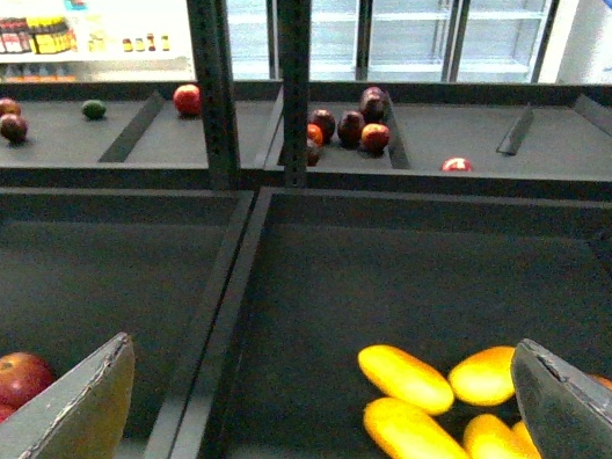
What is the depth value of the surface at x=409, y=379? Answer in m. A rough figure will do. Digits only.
0.53
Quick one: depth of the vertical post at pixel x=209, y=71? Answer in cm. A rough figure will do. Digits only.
77
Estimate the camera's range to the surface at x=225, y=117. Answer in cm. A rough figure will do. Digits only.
81
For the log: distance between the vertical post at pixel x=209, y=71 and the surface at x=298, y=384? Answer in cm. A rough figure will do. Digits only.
52
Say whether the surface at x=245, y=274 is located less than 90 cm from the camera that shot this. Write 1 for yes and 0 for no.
1
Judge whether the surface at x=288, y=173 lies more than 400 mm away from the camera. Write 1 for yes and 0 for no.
1
